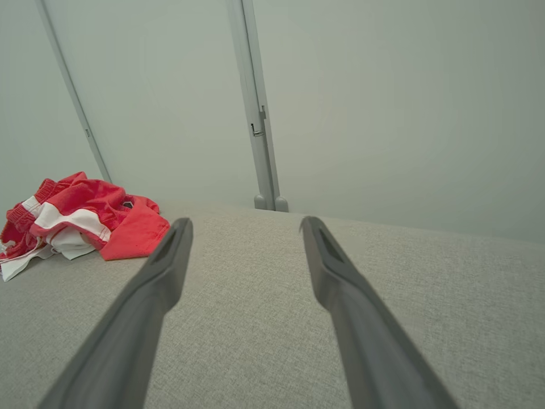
Straight-line distance, the metal post at (258,114) to the spot at (177,392): 62.7 centimeters.
The metal post at (258,114) appears at a camera distance of 70.5 centimeters.
Measured from the camera, the spot at (391,26) is 49.5 centimeters away.
From the lens, the spot at (457,117) is about 50.6 centimeters away.
